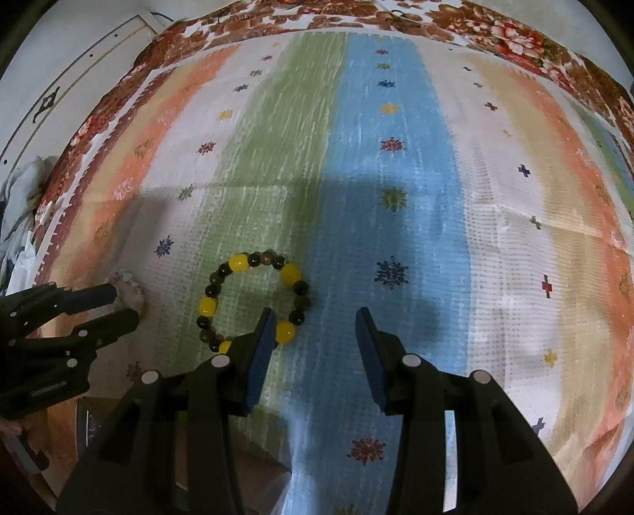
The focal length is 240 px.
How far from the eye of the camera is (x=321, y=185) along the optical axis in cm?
18.9

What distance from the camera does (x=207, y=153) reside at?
0.225 meters

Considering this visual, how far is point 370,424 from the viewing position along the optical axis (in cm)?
12.1

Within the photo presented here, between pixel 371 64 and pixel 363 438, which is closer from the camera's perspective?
pixel 363 438

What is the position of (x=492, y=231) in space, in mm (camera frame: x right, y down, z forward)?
(138, -19, 154)

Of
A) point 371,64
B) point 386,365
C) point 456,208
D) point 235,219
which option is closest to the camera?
point 386,365

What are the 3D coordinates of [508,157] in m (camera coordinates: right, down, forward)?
(0.196, -0.101, 0.176)

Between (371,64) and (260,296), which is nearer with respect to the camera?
(260,296)

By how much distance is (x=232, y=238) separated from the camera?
18.2cm

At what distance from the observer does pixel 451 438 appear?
0.106m

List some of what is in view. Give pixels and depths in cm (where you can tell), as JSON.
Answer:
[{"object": "striped cloth", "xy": [396, 159], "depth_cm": 18.9}, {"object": "yellow-and-brown bead bracelet", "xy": [254, 299]}]

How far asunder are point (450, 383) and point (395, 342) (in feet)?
0.094

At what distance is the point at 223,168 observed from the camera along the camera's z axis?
0.212 m

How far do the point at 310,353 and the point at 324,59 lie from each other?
1.244 feet

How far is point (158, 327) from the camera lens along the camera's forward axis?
0.161m

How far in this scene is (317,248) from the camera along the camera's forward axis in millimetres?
170

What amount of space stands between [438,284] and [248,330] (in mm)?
132

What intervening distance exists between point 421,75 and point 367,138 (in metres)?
0.169
